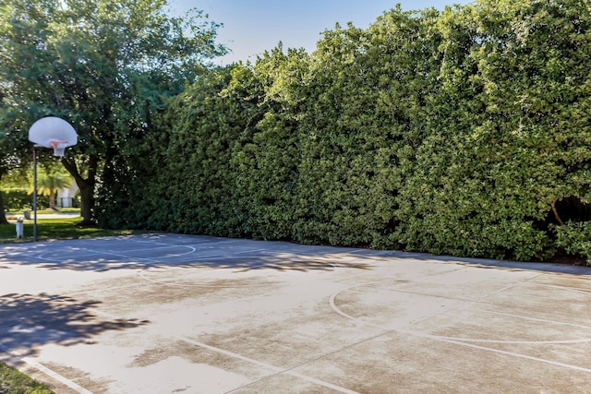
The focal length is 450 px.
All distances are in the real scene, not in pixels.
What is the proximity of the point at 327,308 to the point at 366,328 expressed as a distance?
822 mm

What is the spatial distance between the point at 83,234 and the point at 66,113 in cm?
400

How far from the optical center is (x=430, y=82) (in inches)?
366

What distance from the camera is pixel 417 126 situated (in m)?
9.55

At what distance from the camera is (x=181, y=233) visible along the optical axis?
14.8 metres

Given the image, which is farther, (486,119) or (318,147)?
(318,147)

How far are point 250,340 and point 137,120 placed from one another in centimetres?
1310

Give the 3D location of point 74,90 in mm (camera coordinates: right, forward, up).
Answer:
(-7573, 15344, 3636)

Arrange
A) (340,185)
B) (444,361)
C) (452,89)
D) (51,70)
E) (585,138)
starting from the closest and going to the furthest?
1. (444,361)
2. (585,138)
3. (452,89)
4. (340,185)
5. (51,70)

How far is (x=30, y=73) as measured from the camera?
46.3 feet

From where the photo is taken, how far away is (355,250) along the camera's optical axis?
10.2 meters

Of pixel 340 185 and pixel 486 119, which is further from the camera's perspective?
pixel 340 185

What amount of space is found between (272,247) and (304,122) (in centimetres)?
326

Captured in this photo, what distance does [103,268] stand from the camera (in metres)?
7.89

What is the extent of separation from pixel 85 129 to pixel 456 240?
1223 centimetres

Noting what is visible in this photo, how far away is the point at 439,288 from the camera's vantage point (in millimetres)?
6082

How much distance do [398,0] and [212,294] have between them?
7.59 m

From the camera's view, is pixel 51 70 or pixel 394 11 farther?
pixel 51 70

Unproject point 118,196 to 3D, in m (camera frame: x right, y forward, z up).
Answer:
(-6.61, 16.75, 0.03)

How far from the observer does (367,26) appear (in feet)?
33.9

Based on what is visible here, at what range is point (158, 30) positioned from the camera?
16.8 m

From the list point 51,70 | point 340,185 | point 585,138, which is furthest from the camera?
point 51,70

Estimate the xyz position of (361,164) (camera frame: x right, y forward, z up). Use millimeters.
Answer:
(1531, 10391, 749)
